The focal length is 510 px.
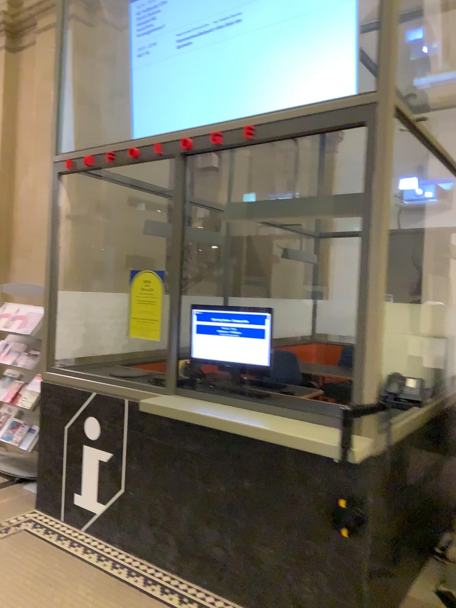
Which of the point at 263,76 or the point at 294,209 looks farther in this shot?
the point at 263,76

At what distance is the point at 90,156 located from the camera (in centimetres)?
335

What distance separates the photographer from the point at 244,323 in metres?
2.93

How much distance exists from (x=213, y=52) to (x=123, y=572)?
3.21 metres

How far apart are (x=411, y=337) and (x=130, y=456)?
5.89 ft

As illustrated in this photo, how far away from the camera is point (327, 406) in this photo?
257 cm

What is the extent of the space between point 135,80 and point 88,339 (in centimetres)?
198

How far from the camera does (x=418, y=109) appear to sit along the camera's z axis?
9.37 feet

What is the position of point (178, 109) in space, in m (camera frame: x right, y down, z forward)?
(-0.34, -1.30, 3.50)

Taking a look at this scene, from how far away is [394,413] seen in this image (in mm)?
2391

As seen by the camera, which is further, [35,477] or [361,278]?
[35,477]

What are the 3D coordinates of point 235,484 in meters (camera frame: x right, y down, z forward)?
(0.04, 0.97, 2.62)

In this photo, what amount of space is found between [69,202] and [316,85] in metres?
2.05

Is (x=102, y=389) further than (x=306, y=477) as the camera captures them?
Yes

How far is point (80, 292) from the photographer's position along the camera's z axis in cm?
391

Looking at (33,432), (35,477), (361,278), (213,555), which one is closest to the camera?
(361,278)

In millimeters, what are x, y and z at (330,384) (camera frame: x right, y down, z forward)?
(593, 503, 2906)

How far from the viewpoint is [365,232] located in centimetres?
223

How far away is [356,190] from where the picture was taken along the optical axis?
8.77 ft

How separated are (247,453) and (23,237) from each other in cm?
348

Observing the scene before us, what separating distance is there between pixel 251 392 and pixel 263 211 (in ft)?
3.46

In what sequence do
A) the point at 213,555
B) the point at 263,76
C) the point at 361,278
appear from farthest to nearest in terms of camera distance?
the point at 263,76 > the point at 213,555 > the point at 361,278

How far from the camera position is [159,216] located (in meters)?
4.53
